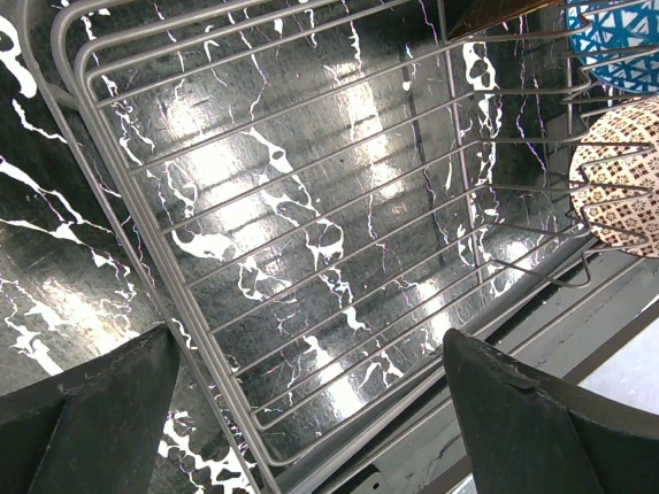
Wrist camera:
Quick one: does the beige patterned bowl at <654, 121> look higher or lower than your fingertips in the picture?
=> The beige patterned bowl at <654, 121> is higher in the picture.
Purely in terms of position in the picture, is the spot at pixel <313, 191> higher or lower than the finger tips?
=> The spot at pixel <313, 191> is higher in the picture.
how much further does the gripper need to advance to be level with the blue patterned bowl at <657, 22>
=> About 239 mm, forward only.
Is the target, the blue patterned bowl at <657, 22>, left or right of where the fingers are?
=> That's right.
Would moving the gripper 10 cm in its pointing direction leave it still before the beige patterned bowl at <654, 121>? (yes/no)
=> Yes.
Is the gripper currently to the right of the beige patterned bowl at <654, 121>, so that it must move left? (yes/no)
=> No.
